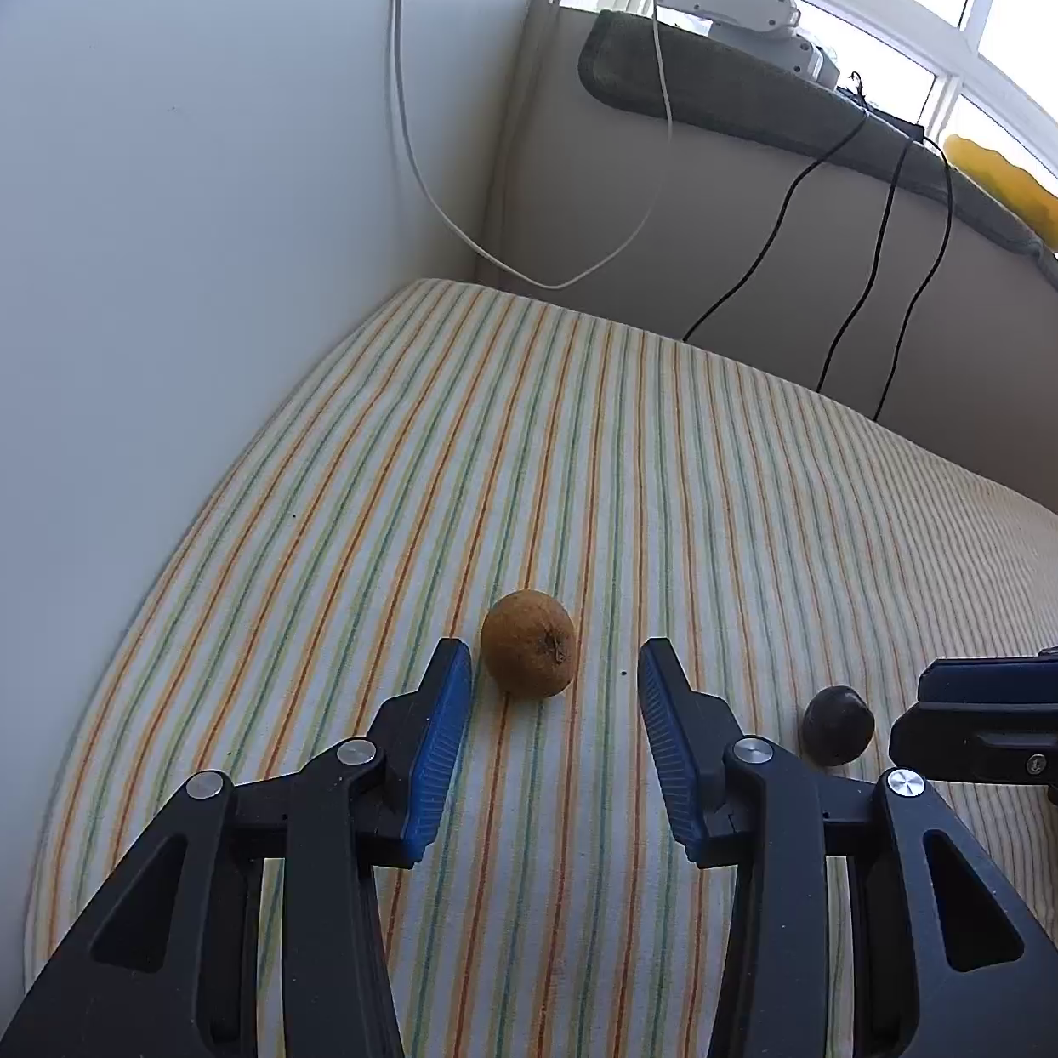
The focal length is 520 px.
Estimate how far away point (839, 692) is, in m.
0.136
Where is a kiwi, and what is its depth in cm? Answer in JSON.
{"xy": [529, 641], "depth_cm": 12.2}
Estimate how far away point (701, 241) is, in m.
0.351
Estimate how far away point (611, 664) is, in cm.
14.4
